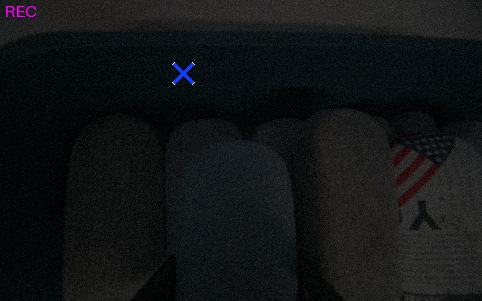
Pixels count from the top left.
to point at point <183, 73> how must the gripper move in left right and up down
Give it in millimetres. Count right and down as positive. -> -28, -86
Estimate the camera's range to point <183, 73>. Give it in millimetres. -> 90
